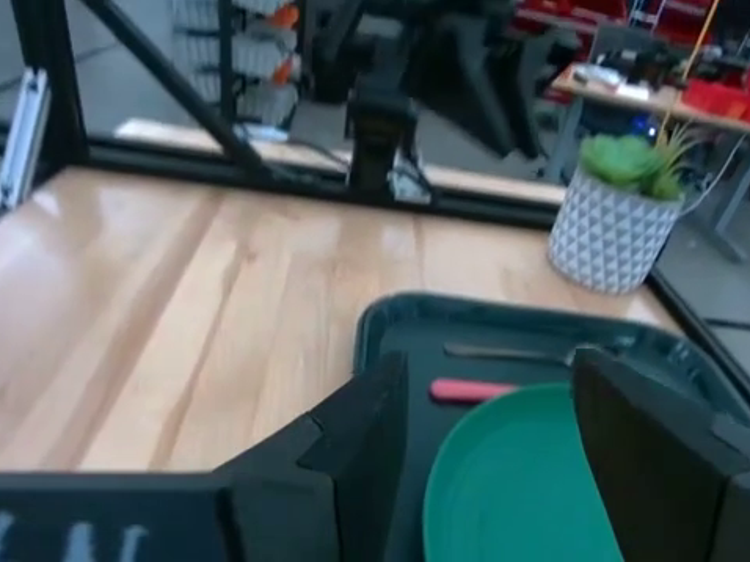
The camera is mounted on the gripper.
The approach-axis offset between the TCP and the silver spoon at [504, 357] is 32.1 centimetres.
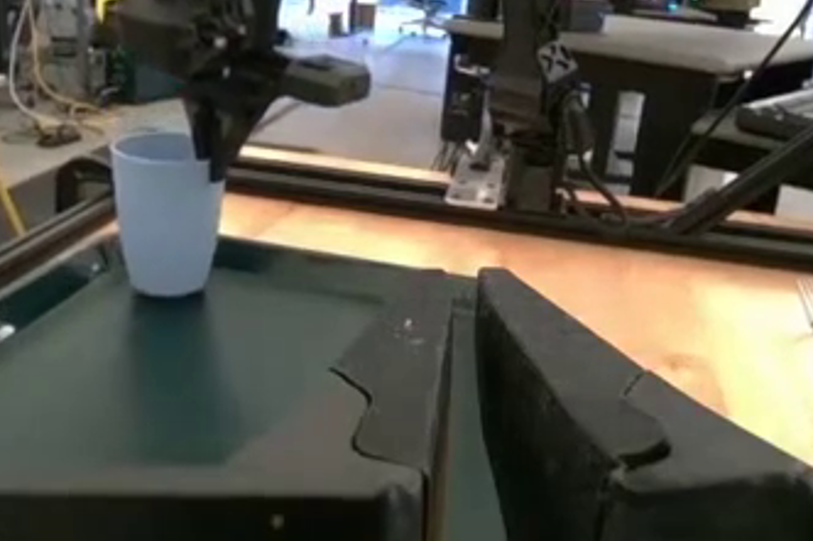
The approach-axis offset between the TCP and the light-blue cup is 38.5 centimetres.
